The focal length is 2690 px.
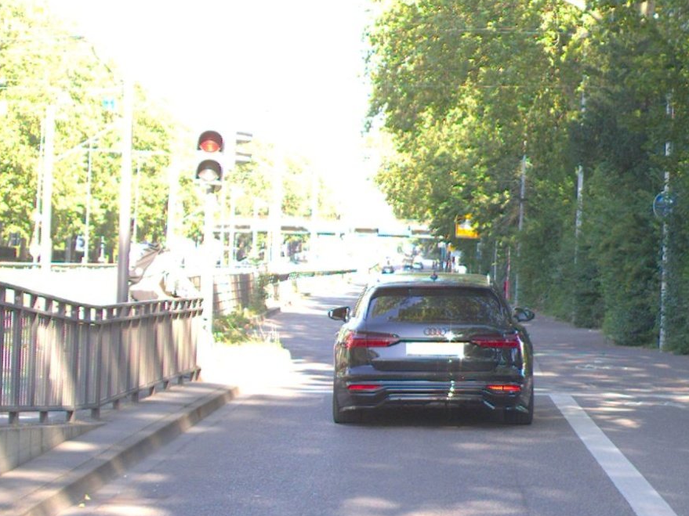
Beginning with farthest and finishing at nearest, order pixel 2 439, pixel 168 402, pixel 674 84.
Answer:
1. pixel 674 84
2. pixel 168 402
3. pixel 2 439

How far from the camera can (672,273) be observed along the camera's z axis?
180 feet

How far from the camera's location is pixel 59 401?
19.8 m

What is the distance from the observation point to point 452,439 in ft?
80.2

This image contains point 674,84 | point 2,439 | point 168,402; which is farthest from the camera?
point 674,84

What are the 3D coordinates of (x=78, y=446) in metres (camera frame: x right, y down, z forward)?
(-1.94, 1.38, 19.78)

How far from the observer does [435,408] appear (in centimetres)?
2369

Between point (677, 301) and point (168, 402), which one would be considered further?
point (677, 301)

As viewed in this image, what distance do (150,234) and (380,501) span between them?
28.6 feet

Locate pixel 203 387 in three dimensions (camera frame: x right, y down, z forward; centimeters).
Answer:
(-157, 143, 3001)

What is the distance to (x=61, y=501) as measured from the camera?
16.7 metres

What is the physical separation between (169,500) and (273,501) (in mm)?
703

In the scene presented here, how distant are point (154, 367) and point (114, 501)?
7617mm

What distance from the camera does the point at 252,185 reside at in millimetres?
34949

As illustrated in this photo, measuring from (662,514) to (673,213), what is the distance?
3632cm

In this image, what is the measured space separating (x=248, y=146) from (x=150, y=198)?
8693mm

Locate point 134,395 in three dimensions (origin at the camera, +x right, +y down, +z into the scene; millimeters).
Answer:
(-1871, 1215, 24060)

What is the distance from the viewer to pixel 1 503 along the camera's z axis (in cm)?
1630

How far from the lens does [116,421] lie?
79.3 ft

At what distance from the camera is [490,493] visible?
1893 centimetres

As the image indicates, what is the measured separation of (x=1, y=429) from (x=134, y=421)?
6.91 m
